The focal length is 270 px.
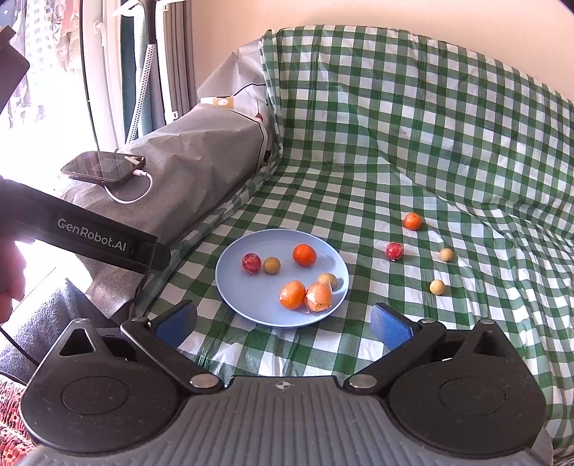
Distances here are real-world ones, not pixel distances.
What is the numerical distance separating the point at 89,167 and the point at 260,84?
535 mm

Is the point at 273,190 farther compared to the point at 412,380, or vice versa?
the point at 273,190

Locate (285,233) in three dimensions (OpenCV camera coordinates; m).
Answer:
(-0.001, -0.011, 0.456)

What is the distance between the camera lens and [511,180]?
52.3 centimetres

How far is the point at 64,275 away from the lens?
26.6 cm

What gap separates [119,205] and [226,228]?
8.50 inches

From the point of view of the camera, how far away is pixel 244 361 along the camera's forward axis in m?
0.297

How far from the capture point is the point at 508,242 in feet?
1.485

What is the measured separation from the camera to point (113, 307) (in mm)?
285

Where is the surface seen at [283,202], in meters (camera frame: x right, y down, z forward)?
(-0.006, -0.079, 0.568)

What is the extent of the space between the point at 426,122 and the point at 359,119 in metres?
0.179

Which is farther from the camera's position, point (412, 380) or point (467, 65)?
point (467, 65)

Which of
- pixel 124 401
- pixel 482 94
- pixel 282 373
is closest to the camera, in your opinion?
pixel 124 401

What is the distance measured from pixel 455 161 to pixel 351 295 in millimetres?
489

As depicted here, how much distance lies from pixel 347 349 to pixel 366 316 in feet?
0.200

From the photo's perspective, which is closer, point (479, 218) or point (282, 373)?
point (282, 373)

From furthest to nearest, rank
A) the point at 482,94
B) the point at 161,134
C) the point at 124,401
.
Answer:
the point at 482,94, the point at 161,134, the point at 124,401

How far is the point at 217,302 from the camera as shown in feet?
1.177

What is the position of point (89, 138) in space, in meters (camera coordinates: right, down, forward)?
(-0.821, -0.423, 0.838)

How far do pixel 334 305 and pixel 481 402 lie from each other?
12.31 inches

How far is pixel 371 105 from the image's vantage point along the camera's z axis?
0.606m

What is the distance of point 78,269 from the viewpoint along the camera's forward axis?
27.0 cm

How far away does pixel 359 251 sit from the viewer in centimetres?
46.5
